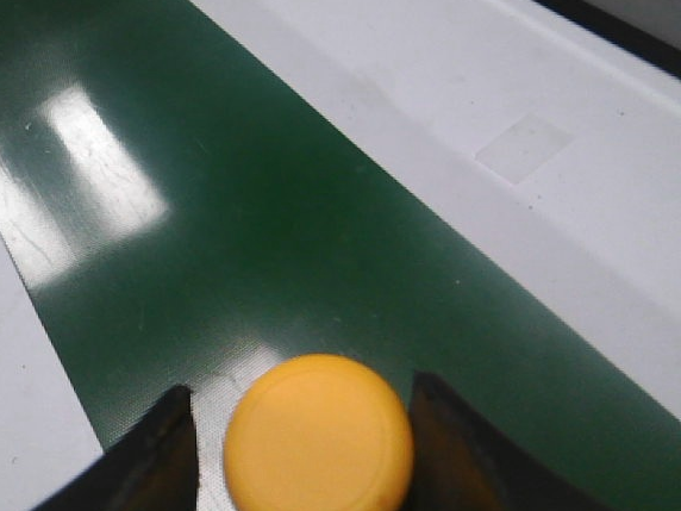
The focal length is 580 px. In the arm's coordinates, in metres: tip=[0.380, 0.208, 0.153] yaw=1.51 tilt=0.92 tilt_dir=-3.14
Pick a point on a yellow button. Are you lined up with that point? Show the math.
Yellow button: pixel (319, 444)
Going straight down, the gripper lands at: (311, 426)
Gap right in the picture ≈ 0.001 m
Gap up in the picture ≈ -0.005 m
Picture right, in the arm's axes = (cos(yaw), sin(yaw)) = (cos(1.51), sin(1.51)) = (0.061, 0.998)
Picture up, in the arm's axes = (-sin(yaw), cos(yaw)) = (-0.998, 0.061)
Move = gap right × picture right + gap up × picture up = 0.001 × (0.061, 0.998) + (-0.005) × (-0.998, 0.061) = (0.005, 0.001) m
New position = tip + move = (0.380, 0.208) + (0.005, 0.001) = (0.385, 0.209) m
Distance to move = √(0.005² + 0.001²) = 0.005 m
Lined up (within 0.02 m)? 0.005 < 0.02, so yes
